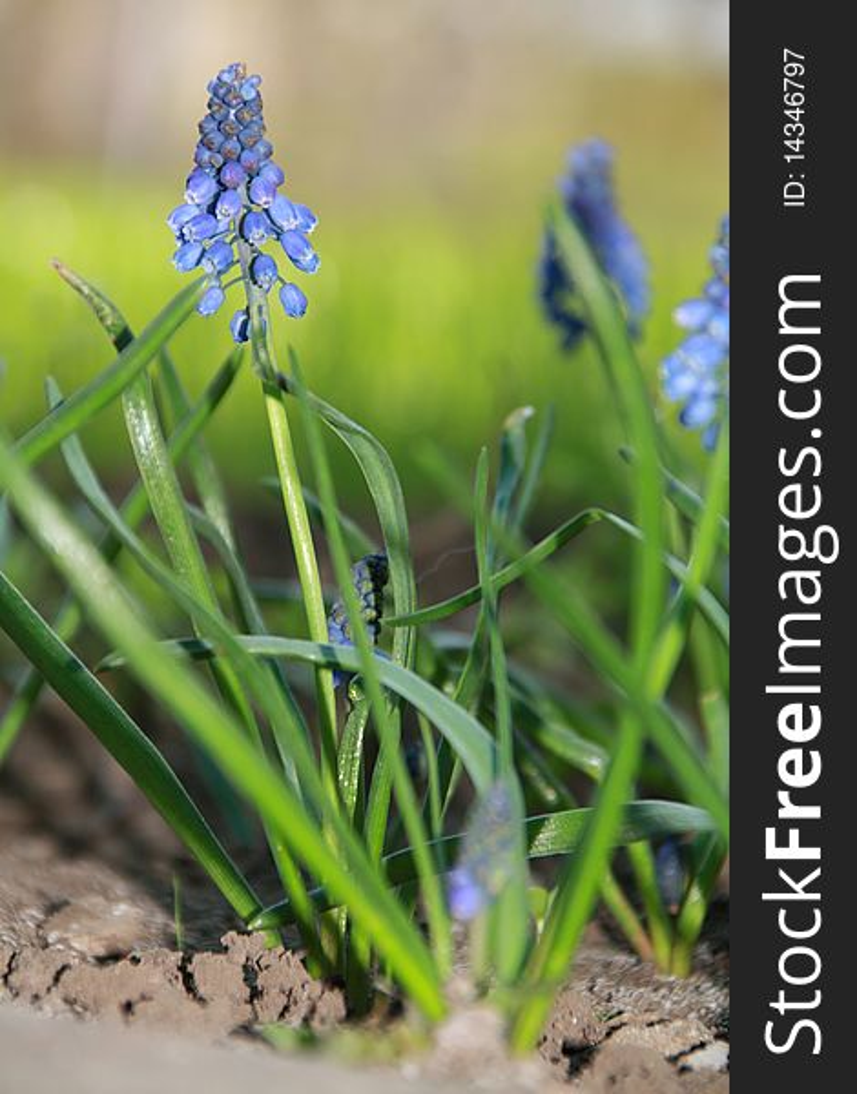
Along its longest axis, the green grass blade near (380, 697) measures nine centimetres.
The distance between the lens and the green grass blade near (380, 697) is thirty-seven centimetres.
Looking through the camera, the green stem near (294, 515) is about forty centimetres away.
